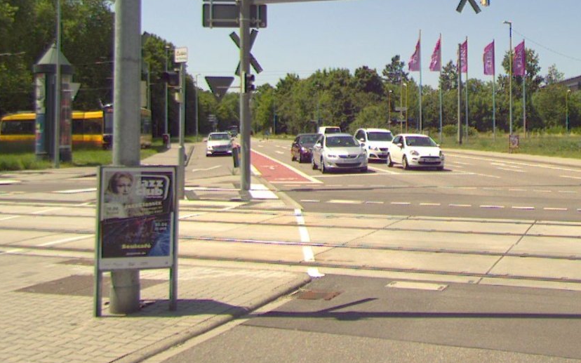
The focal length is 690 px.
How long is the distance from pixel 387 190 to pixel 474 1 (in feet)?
24.1

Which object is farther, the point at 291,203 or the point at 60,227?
the point at 291,203

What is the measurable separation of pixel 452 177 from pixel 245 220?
31.6 ft

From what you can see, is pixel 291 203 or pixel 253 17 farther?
pixel 253 17

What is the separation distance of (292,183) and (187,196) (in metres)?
3.96

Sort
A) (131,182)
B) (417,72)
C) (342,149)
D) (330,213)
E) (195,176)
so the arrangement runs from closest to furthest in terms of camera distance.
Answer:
(131,182) → (330,213) → (195,176) → (342,149) → (417,72)

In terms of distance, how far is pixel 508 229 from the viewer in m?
11.0

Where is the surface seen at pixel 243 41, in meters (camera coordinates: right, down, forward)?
(-1.28, -3.77, 19.58)

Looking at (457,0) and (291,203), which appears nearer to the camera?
(291,203)

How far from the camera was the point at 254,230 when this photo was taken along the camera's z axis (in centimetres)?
1158

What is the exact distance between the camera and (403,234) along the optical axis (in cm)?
1078

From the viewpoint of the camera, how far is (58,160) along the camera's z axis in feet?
106

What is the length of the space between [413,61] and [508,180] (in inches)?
2229

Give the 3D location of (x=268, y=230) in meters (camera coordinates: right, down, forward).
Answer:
(-0.32, 0.75, 11.52)

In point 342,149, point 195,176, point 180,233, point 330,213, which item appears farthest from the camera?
point 342,149

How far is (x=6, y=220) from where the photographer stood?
44.4 ft

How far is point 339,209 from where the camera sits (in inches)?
547

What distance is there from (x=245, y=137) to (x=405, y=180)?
15.4 ft

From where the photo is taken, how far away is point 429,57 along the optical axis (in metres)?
77.0

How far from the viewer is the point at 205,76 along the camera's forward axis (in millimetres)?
20058

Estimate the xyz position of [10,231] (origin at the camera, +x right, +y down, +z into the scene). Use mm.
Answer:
(-4365, 721, 12065)

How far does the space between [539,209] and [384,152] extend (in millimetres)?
17873

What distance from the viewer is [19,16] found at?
5222 cm
